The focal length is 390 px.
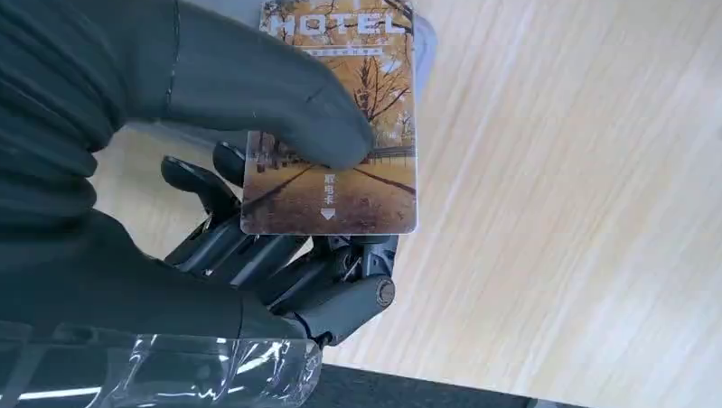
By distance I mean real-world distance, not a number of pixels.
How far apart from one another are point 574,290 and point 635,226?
5.5cm

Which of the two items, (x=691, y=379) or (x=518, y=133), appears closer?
(x=518, y=133)

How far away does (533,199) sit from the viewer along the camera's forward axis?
219mm

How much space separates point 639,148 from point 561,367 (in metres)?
0.147

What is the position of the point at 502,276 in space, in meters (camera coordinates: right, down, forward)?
(0.083, 0.042, 0.227)

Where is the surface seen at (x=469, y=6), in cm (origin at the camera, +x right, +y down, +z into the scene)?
(5.2, -9.4, 18.6)

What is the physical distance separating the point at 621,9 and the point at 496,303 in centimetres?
17.2

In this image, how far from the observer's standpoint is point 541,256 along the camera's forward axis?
231 mm

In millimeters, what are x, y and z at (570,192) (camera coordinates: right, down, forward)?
(121, -7, 224)

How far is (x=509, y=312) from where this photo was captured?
0.769ft

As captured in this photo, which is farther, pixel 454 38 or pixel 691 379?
pixel 691 379

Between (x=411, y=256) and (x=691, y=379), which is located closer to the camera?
(x=411, y=256)

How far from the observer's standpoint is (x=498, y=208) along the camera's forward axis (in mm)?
215

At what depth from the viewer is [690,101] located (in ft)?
0.744

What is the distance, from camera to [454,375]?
0.775 feet

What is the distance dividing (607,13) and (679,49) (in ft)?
0.175

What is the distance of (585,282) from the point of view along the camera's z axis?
0.797 feet

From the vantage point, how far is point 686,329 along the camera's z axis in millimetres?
273

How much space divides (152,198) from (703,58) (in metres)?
0.304

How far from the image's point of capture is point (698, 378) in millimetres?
288

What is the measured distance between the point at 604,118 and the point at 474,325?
0.454 feet
